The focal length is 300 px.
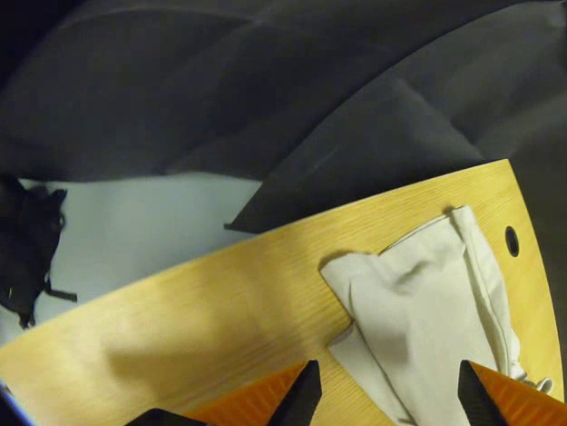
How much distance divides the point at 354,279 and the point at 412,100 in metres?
0.397

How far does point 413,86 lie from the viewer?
41.3 centimetres

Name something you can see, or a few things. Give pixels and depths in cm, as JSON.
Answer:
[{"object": "wooden table", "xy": [192, 321], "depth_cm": 16.8}]

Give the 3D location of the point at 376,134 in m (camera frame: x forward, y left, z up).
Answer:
(0.524, -0.169, 0.174)

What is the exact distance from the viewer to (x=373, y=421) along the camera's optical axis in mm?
177

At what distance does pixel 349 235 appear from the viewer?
0.751ft

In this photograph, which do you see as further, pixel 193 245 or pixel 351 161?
pixel 193 245

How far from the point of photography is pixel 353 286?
0.204m

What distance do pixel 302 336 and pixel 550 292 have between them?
55.3 centimetres

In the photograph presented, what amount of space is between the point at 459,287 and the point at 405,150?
0.368m

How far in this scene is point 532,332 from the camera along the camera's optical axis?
31.2 cm

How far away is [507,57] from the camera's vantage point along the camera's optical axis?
0.286m

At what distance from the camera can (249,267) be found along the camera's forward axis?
7.63 inches

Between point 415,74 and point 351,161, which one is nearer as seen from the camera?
point 415,74

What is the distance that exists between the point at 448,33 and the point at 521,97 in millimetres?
172

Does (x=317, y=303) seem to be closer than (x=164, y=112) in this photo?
Yes

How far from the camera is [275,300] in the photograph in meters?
0.192

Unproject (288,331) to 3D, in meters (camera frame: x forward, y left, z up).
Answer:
(0.188, 0.001, -0.091)
